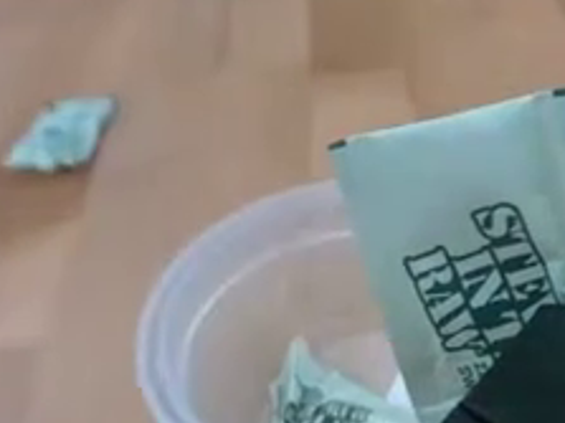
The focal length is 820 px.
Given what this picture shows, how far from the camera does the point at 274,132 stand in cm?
39.3

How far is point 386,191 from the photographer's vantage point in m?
0.11

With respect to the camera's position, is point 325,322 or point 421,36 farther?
point 421,36

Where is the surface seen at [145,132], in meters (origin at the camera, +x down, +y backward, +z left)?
(-0.037, -0.412, 0.061)

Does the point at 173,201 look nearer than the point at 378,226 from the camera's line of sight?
No

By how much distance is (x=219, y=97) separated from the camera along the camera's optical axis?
1.403 ft

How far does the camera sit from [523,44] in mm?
426

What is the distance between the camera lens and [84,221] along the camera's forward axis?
0.36 m

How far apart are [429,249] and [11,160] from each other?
325 millimetres

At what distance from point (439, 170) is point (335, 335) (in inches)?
6.71

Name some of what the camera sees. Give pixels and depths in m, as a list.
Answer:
- green-and-white Stevia sachet (482, 246): 0.107 m

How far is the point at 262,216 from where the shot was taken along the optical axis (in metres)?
0.26

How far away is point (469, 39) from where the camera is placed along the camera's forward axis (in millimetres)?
436

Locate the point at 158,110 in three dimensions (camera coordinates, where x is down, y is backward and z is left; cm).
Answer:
(-4.9, -42.5, 5.7)

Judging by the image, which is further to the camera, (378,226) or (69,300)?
(69,300)

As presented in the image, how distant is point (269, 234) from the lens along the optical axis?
0.864 feet

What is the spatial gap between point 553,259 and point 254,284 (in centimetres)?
16.5
